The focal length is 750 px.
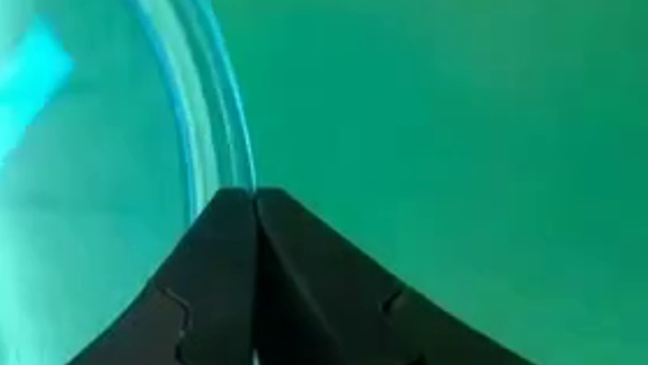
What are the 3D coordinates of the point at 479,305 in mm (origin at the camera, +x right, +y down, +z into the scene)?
(50, 40, 269)

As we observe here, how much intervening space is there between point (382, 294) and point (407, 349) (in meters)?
0.012

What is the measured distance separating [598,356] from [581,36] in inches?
3.99

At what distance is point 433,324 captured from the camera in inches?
2.83

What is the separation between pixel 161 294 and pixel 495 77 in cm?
20.6

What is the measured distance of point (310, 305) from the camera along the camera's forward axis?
77mm

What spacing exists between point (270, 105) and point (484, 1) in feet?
0.268

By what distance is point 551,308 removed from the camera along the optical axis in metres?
0.264

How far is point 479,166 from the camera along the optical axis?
26.5cm

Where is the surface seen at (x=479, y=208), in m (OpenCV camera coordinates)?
(0.050, 0.008, 0.267)

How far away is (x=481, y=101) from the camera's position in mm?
263

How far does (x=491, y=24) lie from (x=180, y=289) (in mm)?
207

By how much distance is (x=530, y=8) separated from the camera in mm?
256

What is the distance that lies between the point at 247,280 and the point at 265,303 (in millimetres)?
14

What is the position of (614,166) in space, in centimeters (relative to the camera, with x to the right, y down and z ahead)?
(8.9, -0.6, 25.6)

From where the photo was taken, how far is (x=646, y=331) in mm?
258

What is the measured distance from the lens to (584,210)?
25.9 cm

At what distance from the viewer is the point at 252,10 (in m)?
0.278
